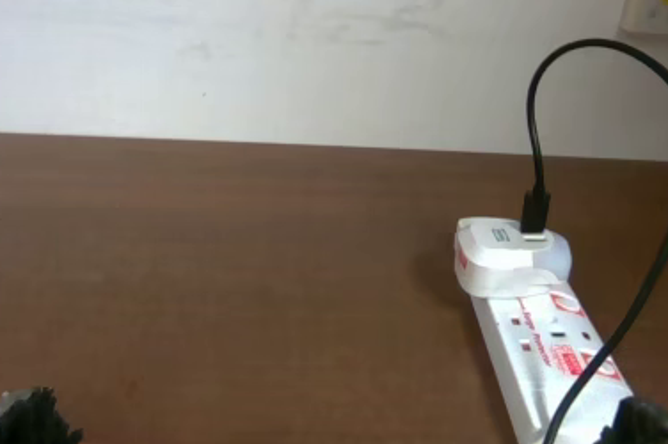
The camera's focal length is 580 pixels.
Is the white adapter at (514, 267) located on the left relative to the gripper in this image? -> no
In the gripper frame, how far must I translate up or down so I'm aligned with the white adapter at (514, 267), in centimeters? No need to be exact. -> 11 cm down
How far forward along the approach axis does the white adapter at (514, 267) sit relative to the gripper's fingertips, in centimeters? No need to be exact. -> 24 cm
